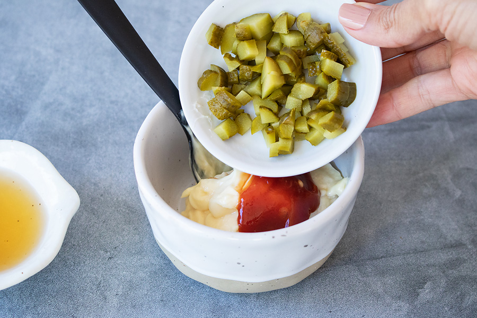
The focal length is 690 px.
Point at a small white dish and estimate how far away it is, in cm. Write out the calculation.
Position in the image: (227, 246)
Edge pixels: (138, 183), (328, 256)
Size in pixels = sqrt((328 - 138)^2 + (256 - 183)^2) = 204 px
Actual size ≈ 10.0 cm
Distance from the camera = focal length * actual size / size in pixels = 690 * 10.0 / 204 = 33.8 cm
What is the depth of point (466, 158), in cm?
44.6
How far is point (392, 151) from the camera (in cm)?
45.5
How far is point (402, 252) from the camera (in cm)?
39.1
